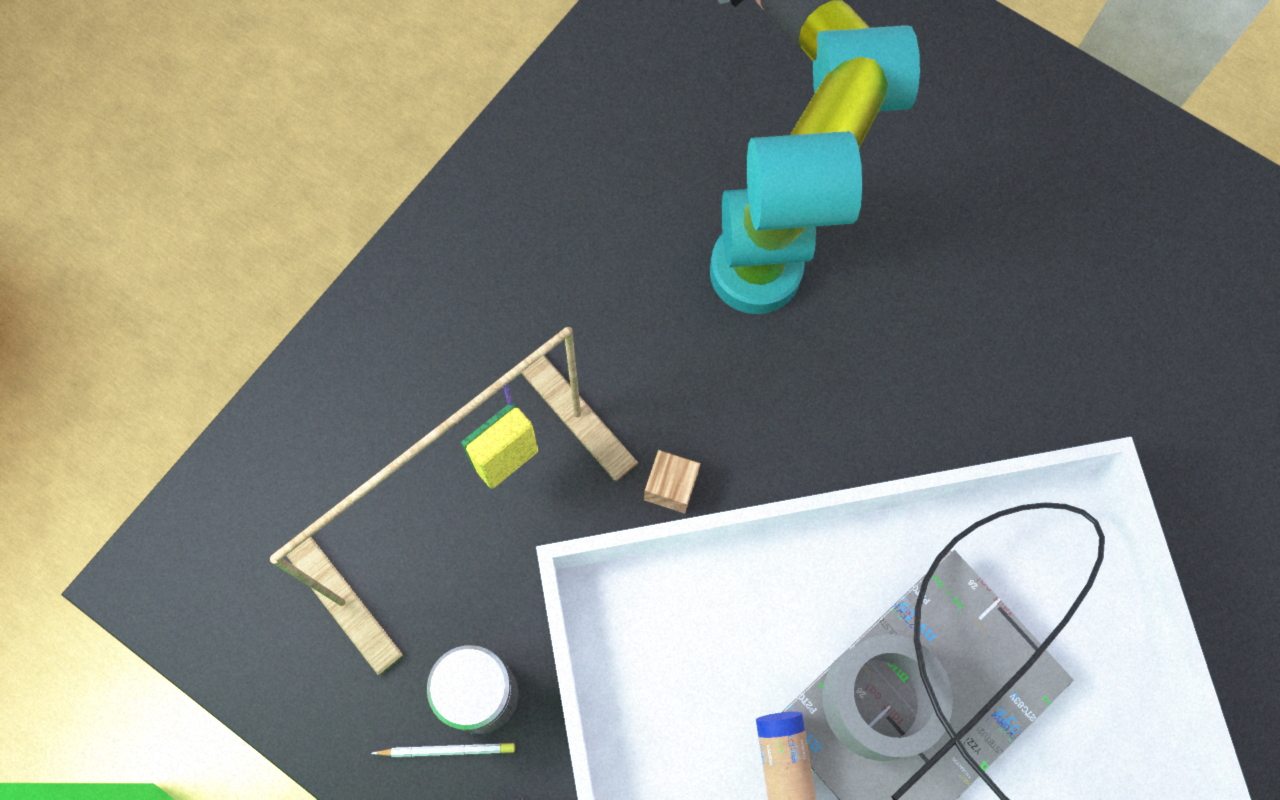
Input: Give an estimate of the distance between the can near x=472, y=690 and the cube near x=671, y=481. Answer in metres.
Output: 0.29 m
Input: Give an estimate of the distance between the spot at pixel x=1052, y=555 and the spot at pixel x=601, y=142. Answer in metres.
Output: 0.67 m
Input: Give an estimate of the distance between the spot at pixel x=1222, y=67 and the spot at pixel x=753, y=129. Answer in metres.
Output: 1.31 m
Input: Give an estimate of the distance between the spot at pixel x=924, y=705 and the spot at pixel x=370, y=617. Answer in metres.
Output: 0.54 m
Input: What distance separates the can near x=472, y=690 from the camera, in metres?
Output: 1.06 m
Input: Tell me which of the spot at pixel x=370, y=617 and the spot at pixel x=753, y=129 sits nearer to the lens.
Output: the spot at pixel x=370, y=617
